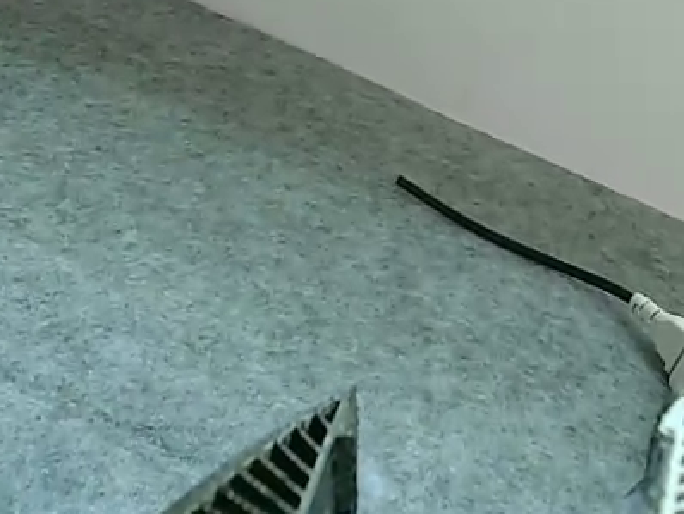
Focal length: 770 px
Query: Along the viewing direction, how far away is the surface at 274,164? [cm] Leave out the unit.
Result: 37.6
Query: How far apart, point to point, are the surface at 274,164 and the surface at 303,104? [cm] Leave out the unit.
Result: 6.6
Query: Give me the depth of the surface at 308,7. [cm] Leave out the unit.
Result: 46.9
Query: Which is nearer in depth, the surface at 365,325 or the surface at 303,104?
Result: surface at 365,325
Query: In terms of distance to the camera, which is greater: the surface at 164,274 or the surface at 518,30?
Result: surface at 518,30
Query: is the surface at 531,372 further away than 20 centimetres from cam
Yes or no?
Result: yes
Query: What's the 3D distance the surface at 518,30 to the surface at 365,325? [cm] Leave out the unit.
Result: 21.4
